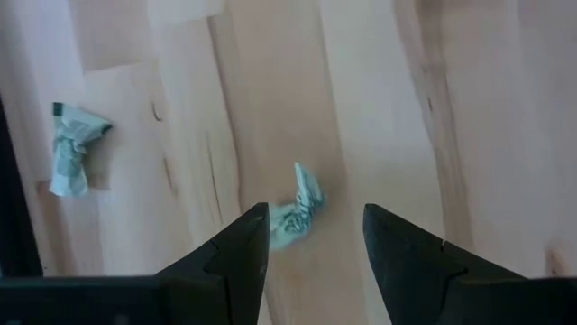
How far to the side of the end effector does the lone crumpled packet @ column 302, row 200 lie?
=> 0.5 cm to the left
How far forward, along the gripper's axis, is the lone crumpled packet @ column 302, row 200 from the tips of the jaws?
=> 2.6 cm
